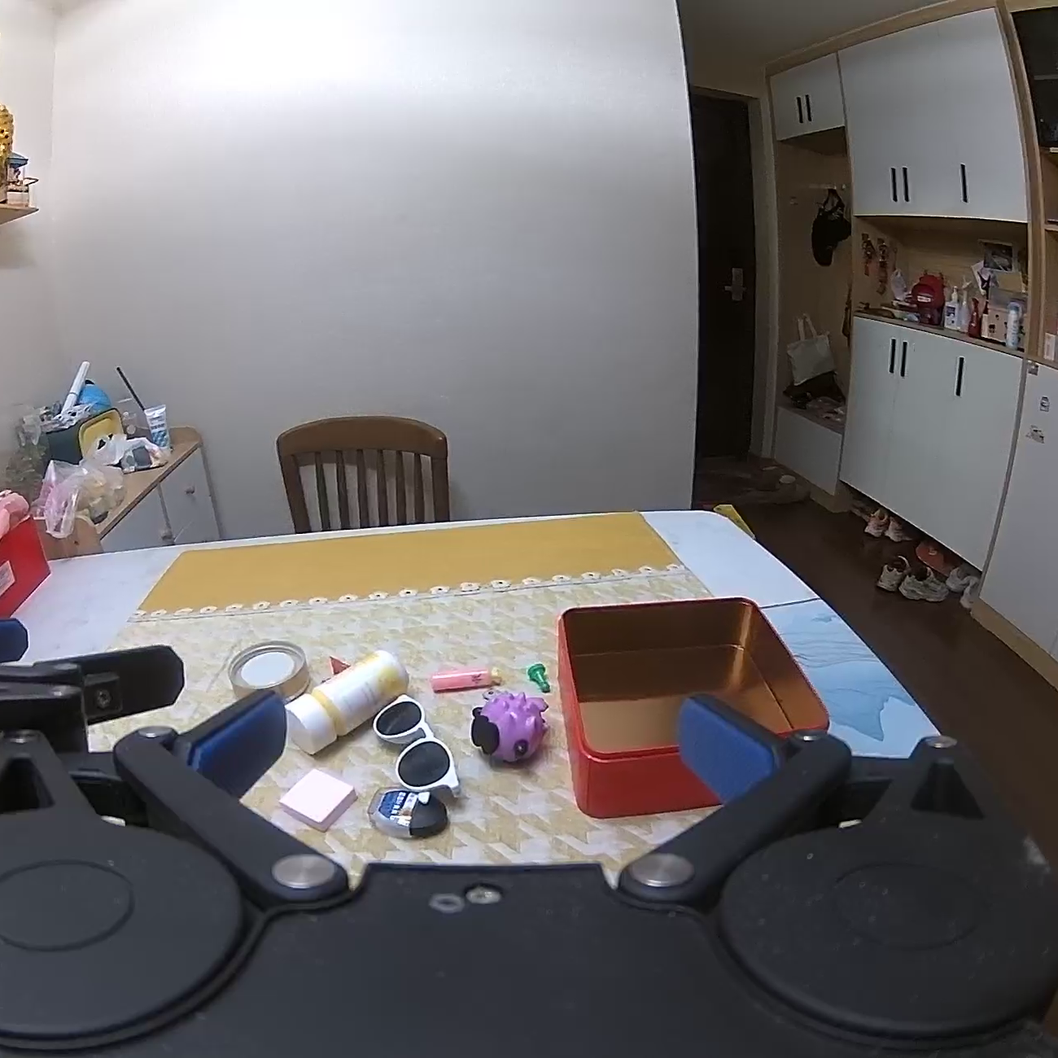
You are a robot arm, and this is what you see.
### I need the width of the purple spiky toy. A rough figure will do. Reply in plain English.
To grasp the purple spiky toy, the gripper must open about 55 mm.

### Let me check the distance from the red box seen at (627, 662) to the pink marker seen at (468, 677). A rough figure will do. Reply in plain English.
The segment joining the red box seen at (627, 662) and the pink marker seen at (468, 677) has a length of 145 mm.

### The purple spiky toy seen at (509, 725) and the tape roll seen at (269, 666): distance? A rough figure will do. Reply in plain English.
A straight line from the purple spiky toy seen at (509, 725) to the tape roll seen at (269, 666) would be 247 mm long.

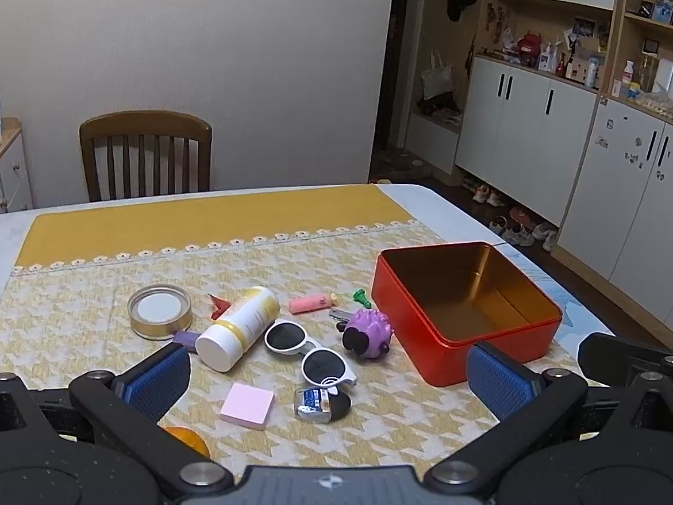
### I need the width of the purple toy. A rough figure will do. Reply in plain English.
To grasp the purple toy, the gripper must open about 50 mm.

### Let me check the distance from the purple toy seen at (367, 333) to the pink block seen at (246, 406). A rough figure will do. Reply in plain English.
The segment joining the purple toy seen at (367, 333) and the pink block seen at (246, 406) has a length of 148 mm.

